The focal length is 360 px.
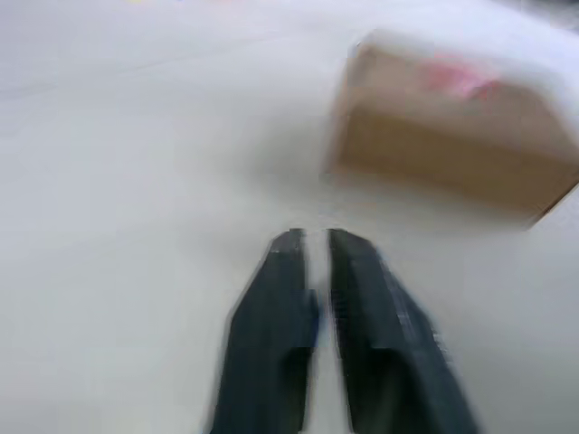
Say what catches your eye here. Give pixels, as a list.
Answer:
- box (453, 155)

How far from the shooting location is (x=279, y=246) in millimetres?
82
